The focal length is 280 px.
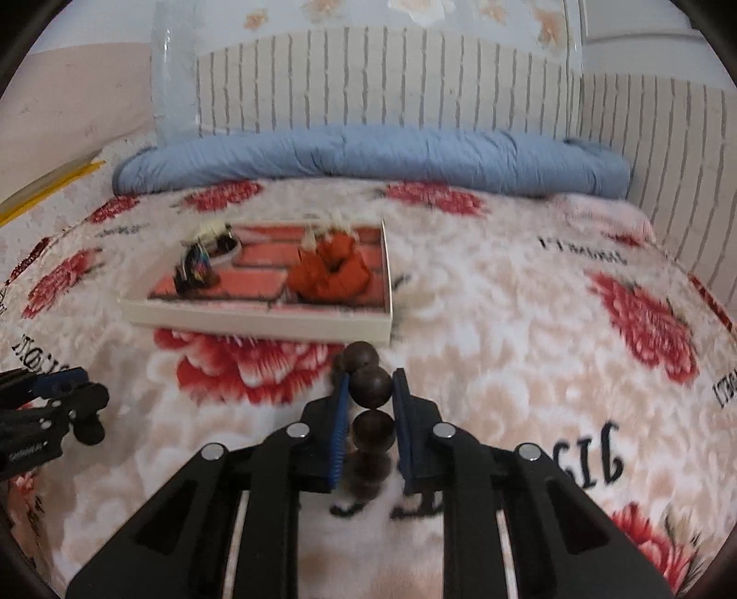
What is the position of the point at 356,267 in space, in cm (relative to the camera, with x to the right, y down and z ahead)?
(-1.4, -3.7, 29.8)

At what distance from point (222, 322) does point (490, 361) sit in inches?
10.31

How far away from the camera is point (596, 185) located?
61.8 cm

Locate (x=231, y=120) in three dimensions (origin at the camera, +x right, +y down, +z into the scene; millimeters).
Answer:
(-642, -848, 1010)

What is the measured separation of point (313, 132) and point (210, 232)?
607mm

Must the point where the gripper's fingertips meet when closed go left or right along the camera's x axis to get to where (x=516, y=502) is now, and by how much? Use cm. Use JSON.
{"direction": "right", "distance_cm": 3.6}

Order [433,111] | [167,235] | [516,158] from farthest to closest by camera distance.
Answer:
[433,111]
[516,158]
[167,235]

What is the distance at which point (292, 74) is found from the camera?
89.2cm

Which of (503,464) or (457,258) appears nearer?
(503,464)

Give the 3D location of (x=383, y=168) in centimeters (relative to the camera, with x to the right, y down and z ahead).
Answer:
(3.8, -37.9, 74.5)

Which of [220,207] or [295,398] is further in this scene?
[220,207]

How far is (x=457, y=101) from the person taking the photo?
3.076ft

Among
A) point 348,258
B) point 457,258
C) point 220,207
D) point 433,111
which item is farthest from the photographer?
point 433,111

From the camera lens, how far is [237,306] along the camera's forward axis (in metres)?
0.302

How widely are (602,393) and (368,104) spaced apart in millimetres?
1229

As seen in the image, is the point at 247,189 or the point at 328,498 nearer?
the point at 328,498

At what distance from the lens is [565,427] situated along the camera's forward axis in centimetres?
18.3

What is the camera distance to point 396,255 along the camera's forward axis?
0.416 metres

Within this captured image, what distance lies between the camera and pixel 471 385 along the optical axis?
227 millimetres

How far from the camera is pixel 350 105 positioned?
988 millimetres

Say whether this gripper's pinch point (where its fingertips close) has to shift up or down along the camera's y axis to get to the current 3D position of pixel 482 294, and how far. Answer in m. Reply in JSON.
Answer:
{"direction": "up", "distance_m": 0.046}

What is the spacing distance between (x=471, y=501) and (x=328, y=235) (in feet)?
1.320

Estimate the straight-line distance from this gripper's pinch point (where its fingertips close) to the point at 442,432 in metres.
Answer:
0.059

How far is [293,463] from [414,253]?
0.383 metres

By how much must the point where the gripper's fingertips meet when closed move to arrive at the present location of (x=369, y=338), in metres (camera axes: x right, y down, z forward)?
(-0.001, -0.003, 0.134)

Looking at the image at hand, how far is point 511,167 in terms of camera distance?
69.2 centimetres

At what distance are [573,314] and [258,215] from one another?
58.2 centimetres
